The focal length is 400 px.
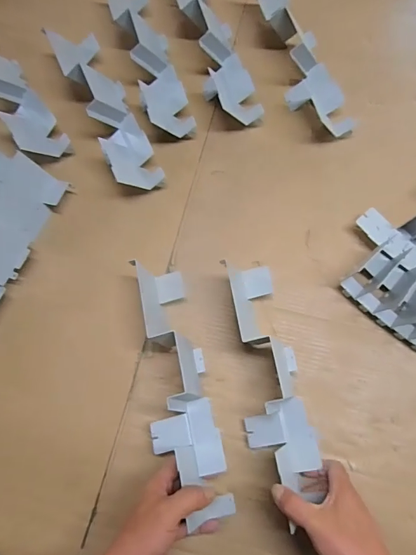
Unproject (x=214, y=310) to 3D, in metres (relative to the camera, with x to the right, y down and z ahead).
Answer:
(0.010, 0.048, 0.596)

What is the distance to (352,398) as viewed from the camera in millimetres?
560

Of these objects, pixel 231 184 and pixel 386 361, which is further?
pixel 231 184

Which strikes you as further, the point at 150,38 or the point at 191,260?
the point at 150,38

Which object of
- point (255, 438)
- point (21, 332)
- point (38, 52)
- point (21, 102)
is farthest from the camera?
point (38, 52)

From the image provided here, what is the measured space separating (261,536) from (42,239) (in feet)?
1.68

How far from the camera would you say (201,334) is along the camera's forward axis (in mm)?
585

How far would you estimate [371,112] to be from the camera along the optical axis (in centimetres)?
68.3

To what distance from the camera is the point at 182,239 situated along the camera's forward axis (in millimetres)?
630

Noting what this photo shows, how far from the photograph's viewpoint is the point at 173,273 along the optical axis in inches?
23.91

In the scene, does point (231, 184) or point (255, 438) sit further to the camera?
point (231, 184)

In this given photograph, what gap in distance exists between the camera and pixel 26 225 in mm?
619

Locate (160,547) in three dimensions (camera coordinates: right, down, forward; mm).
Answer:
(-45, 257, 394)

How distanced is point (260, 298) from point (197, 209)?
6.86 inches

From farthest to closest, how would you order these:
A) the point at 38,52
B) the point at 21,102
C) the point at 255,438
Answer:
the point at 38,52
the point at 21,102
the point at 255,438

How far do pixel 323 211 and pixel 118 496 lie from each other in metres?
0.49

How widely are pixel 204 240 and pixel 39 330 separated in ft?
0.93

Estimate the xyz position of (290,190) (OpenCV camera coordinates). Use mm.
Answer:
(131, -139, 633)

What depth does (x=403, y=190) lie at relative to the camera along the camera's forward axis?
2.065 feet

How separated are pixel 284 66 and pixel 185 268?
0.41 m

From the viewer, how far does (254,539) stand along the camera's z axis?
51.5cm

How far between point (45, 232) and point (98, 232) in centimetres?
8.0

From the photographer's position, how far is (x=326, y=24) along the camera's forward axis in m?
0.73
